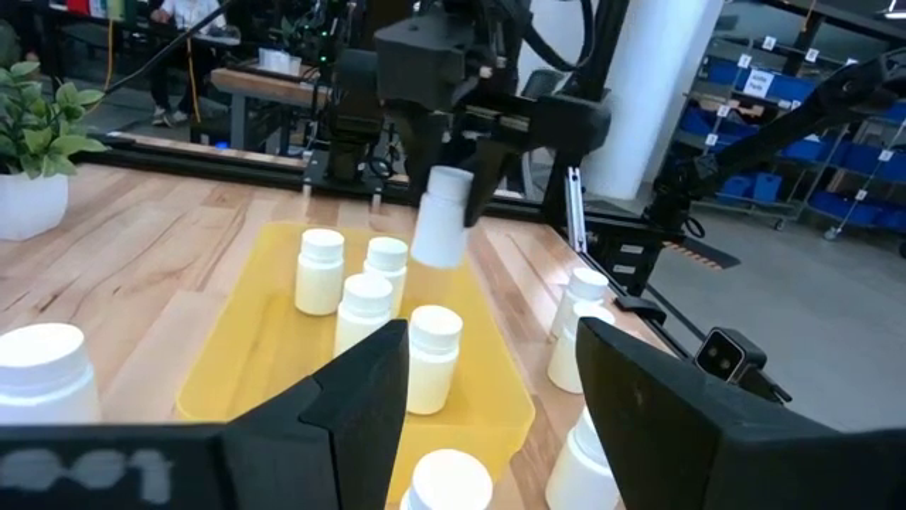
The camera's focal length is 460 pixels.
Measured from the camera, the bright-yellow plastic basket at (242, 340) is 33.7 centimetres away.
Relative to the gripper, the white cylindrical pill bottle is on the left.
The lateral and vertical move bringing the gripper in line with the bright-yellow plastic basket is 16.8 centimetres left and 11.6 centimetres down.
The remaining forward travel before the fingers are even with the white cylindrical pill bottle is 22.2 centimetres.
